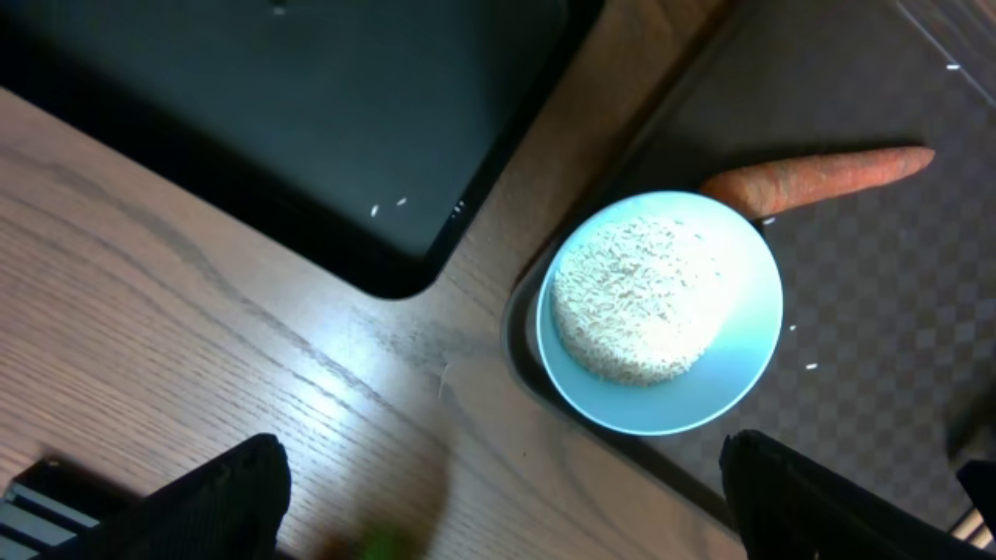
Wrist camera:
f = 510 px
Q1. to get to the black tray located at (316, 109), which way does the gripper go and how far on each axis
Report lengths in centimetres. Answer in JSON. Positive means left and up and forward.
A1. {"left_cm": 9.4, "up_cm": 3.8, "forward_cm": 19.9}

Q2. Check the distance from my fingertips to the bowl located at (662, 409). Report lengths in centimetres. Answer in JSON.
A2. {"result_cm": 19.2}

